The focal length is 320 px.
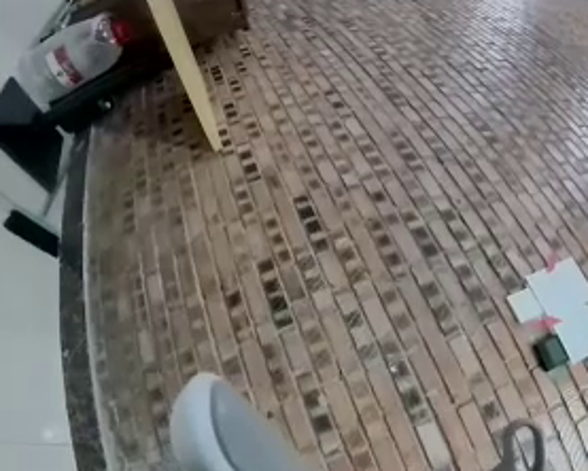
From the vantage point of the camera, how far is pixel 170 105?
1533mm

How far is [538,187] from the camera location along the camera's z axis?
3.175ft

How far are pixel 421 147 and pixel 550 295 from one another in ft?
2.19

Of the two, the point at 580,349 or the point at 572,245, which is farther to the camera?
the point at 572,245

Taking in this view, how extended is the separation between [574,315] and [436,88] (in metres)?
1.08

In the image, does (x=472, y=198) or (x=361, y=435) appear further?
(x=472, y=198)

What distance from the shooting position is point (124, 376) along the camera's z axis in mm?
820

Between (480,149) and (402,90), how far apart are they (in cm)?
44.3

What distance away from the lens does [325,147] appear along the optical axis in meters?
1.19

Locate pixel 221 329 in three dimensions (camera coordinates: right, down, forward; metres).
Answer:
(-0.203, 0.251, 0.851)

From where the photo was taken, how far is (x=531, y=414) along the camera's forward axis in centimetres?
57.9

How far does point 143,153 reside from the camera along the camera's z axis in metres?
1.35

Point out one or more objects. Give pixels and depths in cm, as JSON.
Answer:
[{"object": "paper", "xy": [565, 306], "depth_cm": 71.8}, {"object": "brick wall", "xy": [398, 162], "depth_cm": 109.9}]

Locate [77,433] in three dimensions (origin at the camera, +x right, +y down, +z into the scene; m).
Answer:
(-0.654, 0.520, 0.728)

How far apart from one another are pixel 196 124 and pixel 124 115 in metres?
0.48

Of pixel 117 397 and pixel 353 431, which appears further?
pixel 117 397

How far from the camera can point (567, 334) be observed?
2.209ft

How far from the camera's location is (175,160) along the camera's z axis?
4.219 feet
